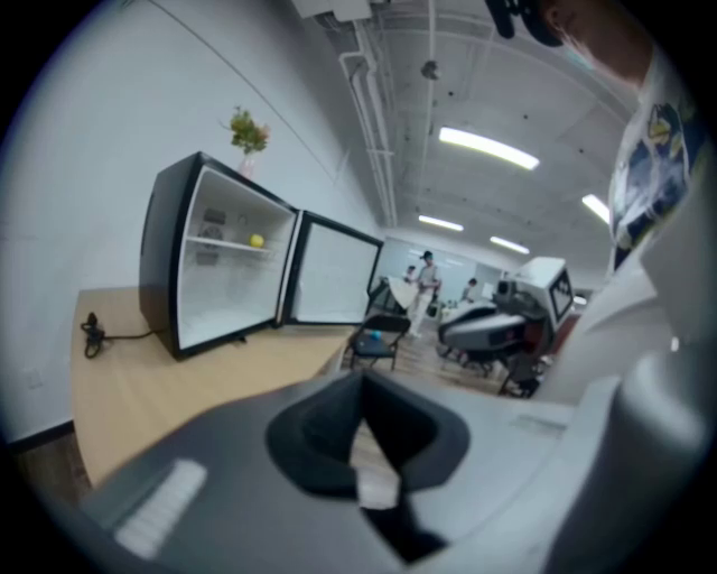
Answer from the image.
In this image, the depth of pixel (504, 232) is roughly 4.28 m.
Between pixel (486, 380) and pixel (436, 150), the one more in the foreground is pixel (486, 380).
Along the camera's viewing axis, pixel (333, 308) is 0.75 m out.
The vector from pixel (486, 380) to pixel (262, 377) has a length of 2.88 m.
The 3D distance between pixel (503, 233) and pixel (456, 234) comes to 1.66 m.
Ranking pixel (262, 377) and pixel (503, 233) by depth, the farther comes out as pixel (503, 233).
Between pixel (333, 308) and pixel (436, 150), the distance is 3.62 m.
